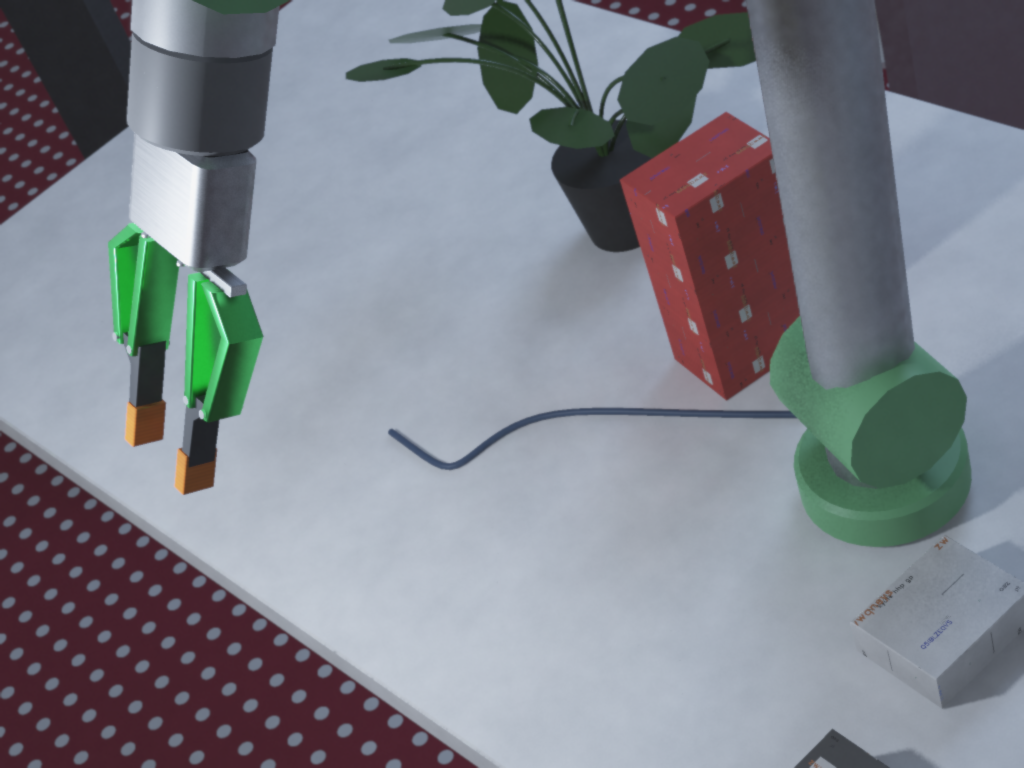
Input: quick q: the box @ column 716, row 251 farther from cam than the spot at pixel column 640, row 269?
a: No
b: Yes
Output: a
Input: quick q: the spot at pixel column 598, row 540 farther from cam than the spot at pixel column 326, row 254?
a: Yes
b: No
Output: b
Input: quick q: the spot at pixel column 874, row 238 farther from cam than the spot at pixel column 741, row 251?
a: Yes
b: No
Output: b
Input: quick q: the spot at pixel column 696, row 269 farther from cam than the spot at pixel column 848, row 47?
a: No
b: Yes
Output: b
Input: What distance is there between the spot at pixel column 874, row 238 and the box @ column 716, row 251?
a: 0.14 m
b: 0.09 m
c: 0.21 m
d: 0.06 m
Output: c
